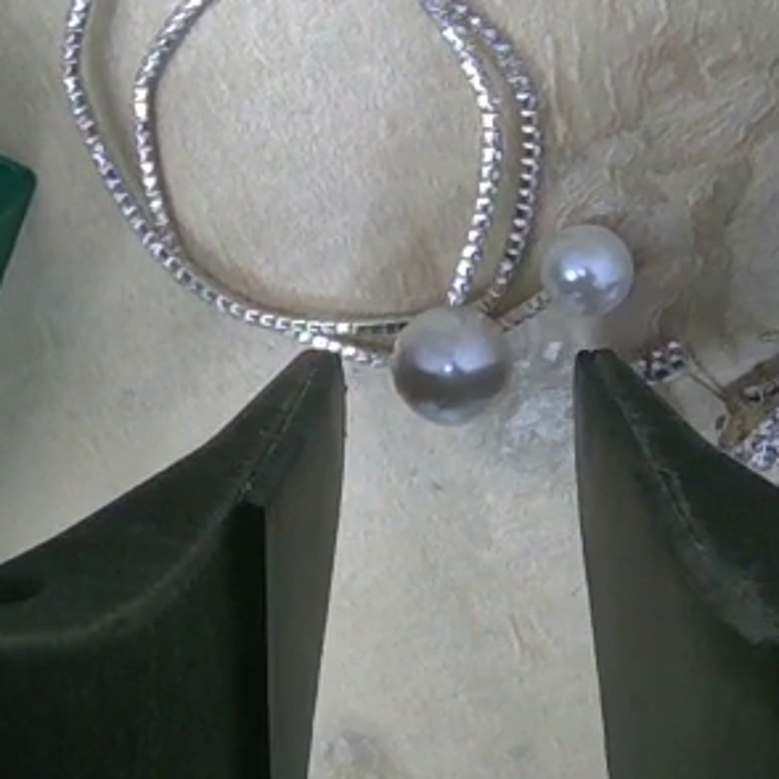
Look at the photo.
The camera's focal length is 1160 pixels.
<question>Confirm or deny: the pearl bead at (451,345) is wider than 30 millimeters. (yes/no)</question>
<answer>no</answer>
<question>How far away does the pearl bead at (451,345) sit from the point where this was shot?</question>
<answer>Close to 143 millimeters.</answer>
